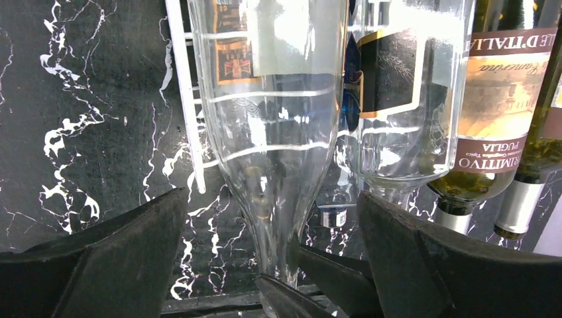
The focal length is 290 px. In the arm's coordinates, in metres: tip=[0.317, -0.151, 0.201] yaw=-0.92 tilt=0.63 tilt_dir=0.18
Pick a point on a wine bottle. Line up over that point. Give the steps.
Wine bottle: at (511, 42)
Going straight down, the gripper lands at: (219, 127)
Gap right in the picture ≈ 0.169 m
Gap up in the picture ≈ 0.081 m
Picture right, in the arm's axes = (cos(yaw), sin(yaw)) = (cos(-0.92), sin(-0.92)) = (0.606, -0.796)
Picture up, in the arm's axes = (-sin(yaw), cos(yaw)) = (0.796, 0.606)
Move = gap right · picture right + gap up · picture up = 0.169 · (0.606, -0.796) + 0.081 · (0.796, 0.606) = (0.167, -0.085) m
New position = tip + move = (0.317, -0.151) + (0.167, -0.085) = (0.484, -0.236) m
Length of the move = √(0.167² + (-0.085)²) = 0.187 m
Lined up before moving (within 0.02 m)? 0.187 ≥ 0.02, so no
